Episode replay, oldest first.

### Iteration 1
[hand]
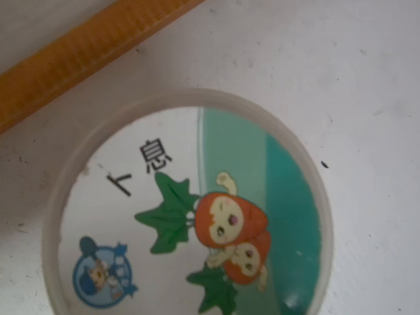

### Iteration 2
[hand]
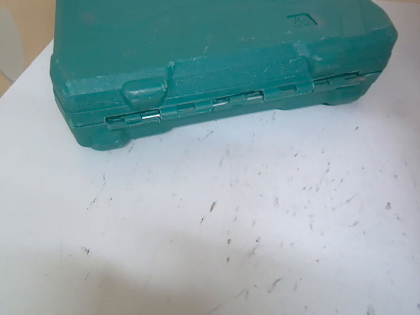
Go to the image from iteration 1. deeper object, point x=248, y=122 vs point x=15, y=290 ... point x=15, y=290
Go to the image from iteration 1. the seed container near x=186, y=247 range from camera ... 3.1 inches
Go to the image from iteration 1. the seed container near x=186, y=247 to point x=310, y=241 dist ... 1.4 inches
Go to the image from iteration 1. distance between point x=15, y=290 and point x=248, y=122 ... 5.7 inches
